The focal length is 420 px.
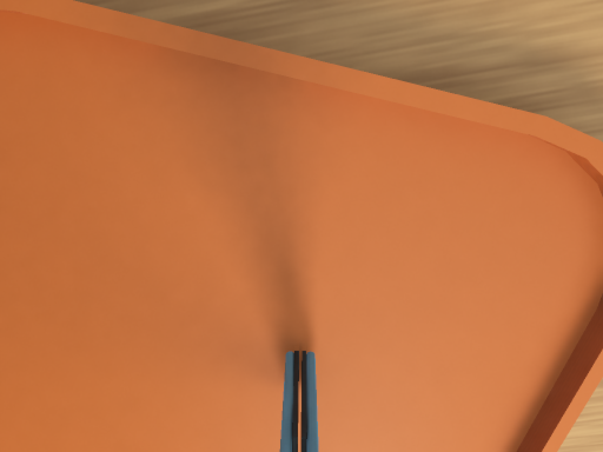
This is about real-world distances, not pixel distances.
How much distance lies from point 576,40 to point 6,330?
0.697 ft

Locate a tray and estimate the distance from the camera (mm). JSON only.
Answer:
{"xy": [280, 248], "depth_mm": 143}

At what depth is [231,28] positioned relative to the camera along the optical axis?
12.1 cm

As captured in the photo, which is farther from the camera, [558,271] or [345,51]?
[558,271]

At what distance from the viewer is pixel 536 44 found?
12.2 cm

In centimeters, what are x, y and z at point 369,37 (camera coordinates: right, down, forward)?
(2.0, -5.5, 12.2)

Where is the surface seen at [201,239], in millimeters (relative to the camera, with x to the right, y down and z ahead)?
(-34, 5, 142)

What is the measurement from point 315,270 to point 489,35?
89mm

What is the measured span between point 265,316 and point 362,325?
0.116 ft

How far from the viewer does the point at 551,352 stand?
0.517 feet

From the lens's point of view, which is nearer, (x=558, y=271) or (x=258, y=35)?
(x=258, y=35)

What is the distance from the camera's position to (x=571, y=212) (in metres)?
0.137

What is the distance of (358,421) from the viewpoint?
171 mm

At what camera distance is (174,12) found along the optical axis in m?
0.120

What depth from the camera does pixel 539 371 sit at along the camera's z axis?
16.1cm

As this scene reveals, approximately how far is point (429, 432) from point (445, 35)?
0.488ft

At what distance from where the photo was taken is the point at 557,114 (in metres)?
0.129
